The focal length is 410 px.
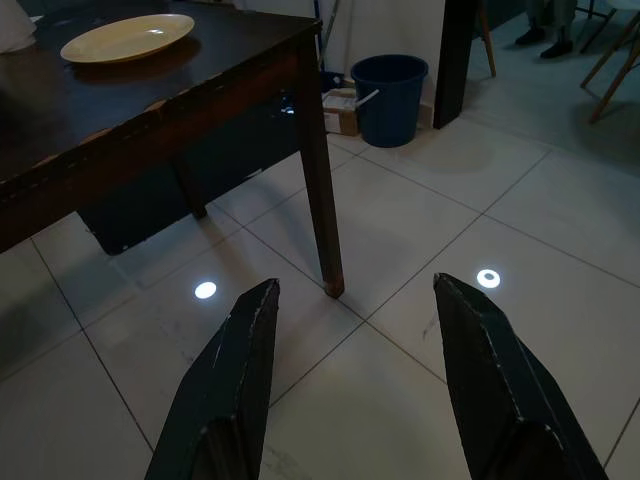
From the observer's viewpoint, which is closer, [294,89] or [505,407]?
[505,407]

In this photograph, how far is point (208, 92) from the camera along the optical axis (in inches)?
21.34

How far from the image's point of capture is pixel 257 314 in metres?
0.090

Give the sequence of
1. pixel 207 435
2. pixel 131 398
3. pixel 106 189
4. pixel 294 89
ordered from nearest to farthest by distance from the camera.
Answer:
1. pixel 207 435
2. pixel 106 189
3. pixel 294 89
4. pixel 131 398

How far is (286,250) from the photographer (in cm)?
126.0

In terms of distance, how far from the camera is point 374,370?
37.31 inches

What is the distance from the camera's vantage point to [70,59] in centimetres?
62.9

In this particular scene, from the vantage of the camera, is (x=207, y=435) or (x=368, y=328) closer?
(x=207, y=435)

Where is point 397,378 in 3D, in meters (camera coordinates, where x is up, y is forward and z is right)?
(-0.315, 0.930, 0.174)

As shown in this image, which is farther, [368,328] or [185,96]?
[368,328]

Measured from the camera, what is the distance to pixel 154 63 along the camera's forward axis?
60.6 centimetres

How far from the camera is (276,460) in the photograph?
2.735 feet

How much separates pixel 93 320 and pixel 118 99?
82.5 cm

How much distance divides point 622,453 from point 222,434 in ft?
3.278

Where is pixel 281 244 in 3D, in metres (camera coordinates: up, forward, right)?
(-0.015, 1.281, -0.122)

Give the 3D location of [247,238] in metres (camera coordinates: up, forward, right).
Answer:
(0.003, 1.317, -0.234)

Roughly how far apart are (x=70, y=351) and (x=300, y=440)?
65.8 cm

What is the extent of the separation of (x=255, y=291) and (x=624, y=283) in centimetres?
124.8

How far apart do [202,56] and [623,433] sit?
1.023 meters

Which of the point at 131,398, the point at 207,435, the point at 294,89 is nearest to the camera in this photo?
the point at 207,435

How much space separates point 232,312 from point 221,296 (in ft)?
3.620

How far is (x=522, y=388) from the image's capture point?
0.070 m

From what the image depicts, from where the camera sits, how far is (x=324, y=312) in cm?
107.9
